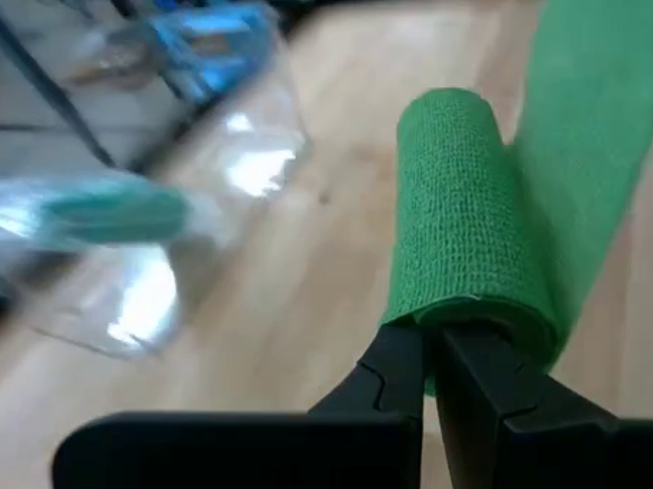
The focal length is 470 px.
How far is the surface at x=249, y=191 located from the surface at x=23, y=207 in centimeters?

16.3 centimetres

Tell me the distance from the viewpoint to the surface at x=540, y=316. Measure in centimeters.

9.1 centimetres

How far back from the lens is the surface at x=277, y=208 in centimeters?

35.8 centimetres

